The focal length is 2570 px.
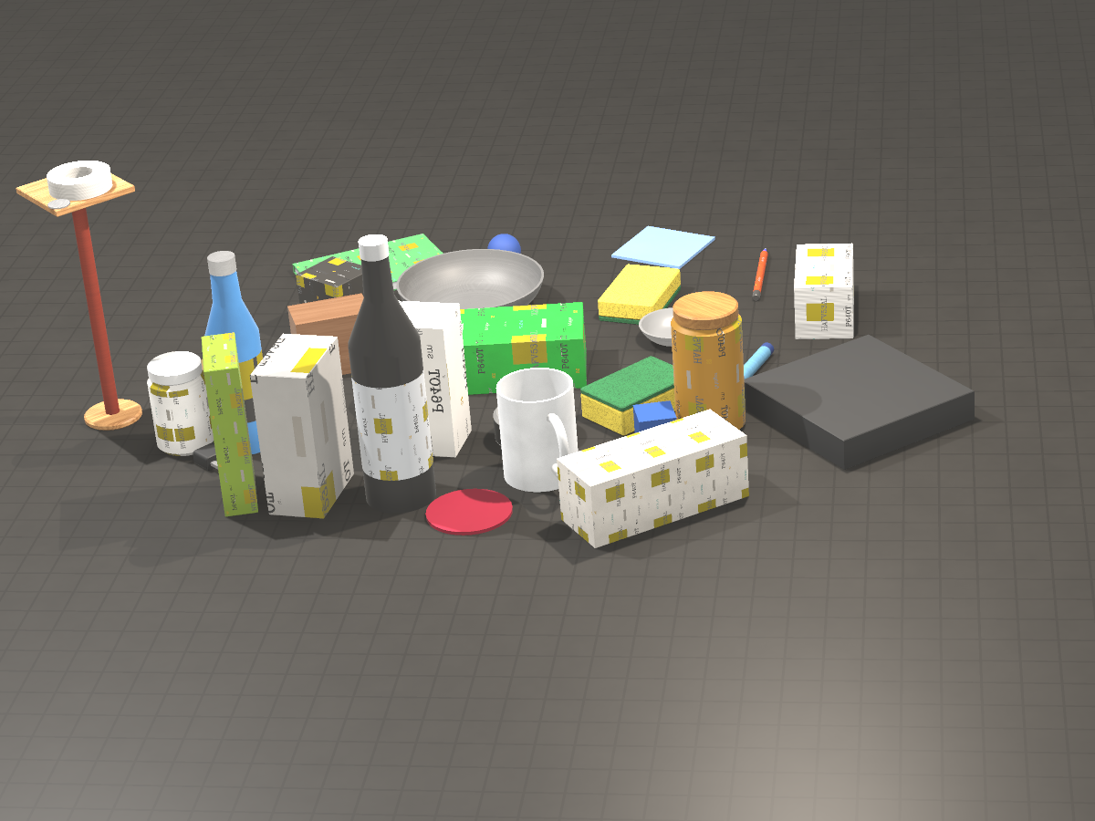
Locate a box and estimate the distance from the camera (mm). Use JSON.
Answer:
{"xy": [858, 400], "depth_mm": 2814}

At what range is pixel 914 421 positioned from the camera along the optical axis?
2783mm

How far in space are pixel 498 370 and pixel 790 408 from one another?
357mm

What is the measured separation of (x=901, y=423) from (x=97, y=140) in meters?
1.52

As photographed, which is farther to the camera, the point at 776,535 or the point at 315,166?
the point at 315,166

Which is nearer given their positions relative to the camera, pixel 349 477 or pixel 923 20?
pixel 349 477

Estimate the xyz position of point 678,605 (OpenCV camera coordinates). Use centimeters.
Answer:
(12.9, 19.2, 253.5)

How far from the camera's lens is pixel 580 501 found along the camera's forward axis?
2642 mm

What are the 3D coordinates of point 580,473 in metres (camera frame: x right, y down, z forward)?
(0.034, 0.065, 2.633)

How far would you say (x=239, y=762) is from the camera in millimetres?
2350

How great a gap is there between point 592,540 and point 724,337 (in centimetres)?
29.0

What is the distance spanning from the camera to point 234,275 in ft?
9.20

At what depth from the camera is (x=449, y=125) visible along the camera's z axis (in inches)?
147.49

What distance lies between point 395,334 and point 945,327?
738 millimetres

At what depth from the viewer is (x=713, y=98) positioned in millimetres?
3769

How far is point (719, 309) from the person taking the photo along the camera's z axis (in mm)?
2781

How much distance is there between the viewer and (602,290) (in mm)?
3202

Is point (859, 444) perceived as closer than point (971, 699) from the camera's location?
No

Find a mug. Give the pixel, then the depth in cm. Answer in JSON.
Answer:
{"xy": [536, 426], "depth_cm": 272.1}
